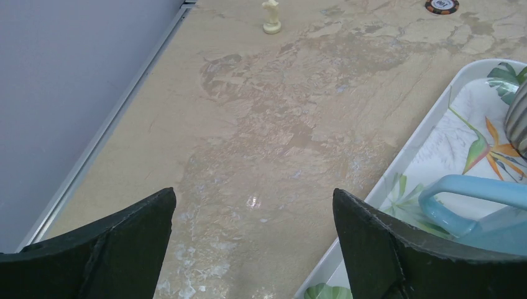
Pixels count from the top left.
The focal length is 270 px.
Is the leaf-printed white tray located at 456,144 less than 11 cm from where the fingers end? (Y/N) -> N.
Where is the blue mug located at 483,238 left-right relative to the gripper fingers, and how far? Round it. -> Right: 6 in.
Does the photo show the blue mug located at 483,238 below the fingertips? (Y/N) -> Y.
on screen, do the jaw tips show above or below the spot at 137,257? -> Above.
